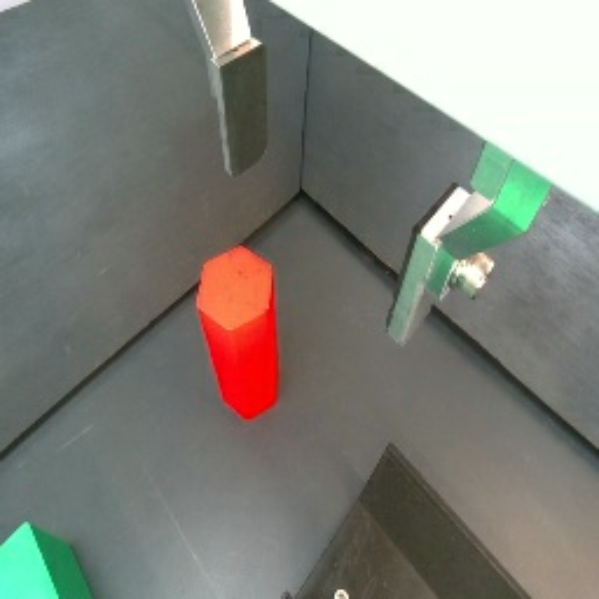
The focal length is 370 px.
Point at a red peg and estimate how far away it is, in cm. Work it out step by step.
Pixel: (235, 295)
Opposite edges: (205, 334), (276, 330)
Size in the image = √((276 − 205)² + (334 − 330)²) = 71 px
Physical size ≈ 4.5 cm
Distance from the camera = focal length × physical size ÷ size in the image = 370 × 4.5 ÷ 71 = 23.5 cm
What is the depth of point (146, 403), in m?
0.305
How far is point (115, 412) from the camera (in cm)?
30.1
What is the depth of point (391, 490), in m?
0.249
